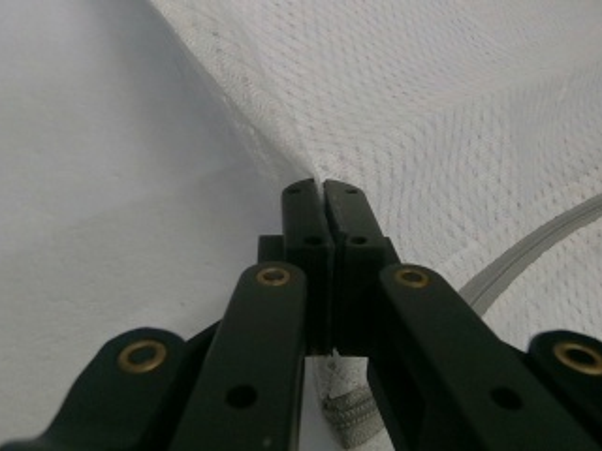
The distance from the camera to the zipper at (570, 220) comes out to 0.210 m.
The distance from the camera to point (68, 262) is 0.119 m.
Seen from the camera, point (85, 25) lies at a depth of 0.148 m.
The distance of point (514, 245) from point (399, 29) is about 0.123 m.
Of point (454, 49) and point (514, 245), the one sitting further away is point (454, 49).
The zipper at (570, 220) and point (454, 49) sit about 0.109 m from each other.
